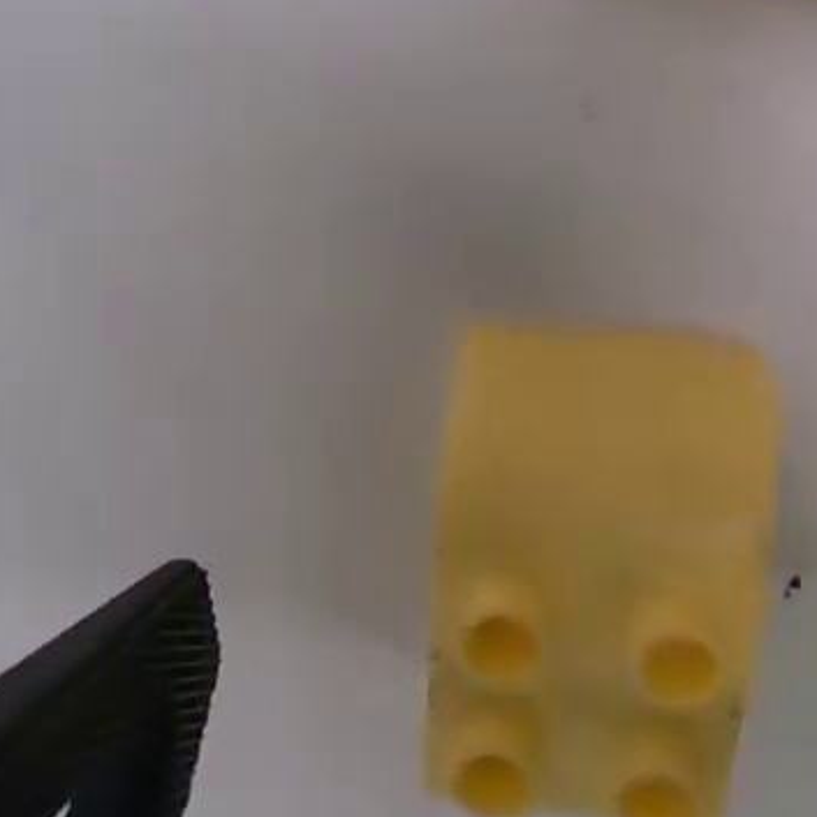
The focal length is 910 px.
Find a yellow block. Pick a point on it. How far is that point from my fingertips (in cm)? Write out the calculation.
Where the fingertips would meet: pixel (529, 607), depth: about 9.5 cm
Yellow block: pixel (600, 528), depth: about 8.4 cm
Forward = object depth - fingertip depth = 8.4 - 9.5 = -1.1 cm
Right of the fingertips: about 0.7 cm
Down from the fingertips: about -1.1 cm
Straight-line distance = sqrt(forward^2 + right^2 + down^2) = sqrt((-1.1)^2 + 0.7^2 + (-1.1)^2) = 1.7 cm
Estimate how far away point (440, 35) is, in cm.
9.2
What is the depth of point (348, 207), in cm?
9.8
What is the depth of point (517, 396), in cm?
8.8
